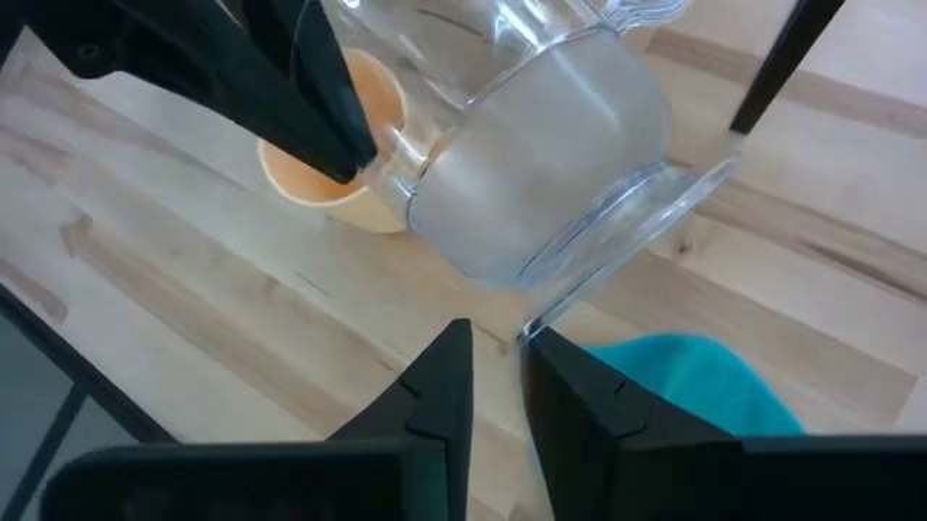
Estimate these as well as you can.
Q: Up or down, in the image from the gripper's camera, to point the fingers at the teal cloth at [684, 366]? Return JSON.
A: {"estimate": "down"}
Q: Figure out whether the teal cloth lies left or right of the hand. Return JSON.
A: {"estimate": "right"}
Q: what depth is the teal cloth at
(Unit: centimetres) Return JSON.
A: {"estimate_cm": 25}
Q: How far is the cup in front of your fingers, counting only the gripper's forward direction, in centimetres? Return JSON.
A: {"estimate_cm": 13}
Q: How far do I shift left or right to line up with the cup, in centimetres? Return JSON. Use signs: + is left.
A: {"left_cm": 7}
